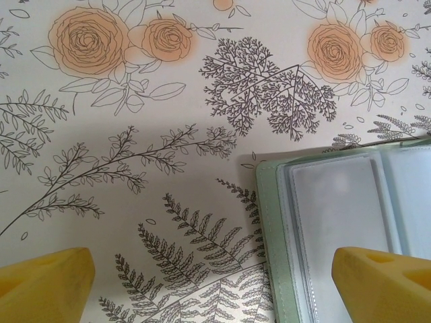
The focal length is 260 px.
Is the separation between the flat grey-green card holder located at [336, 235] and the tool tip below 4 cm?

No

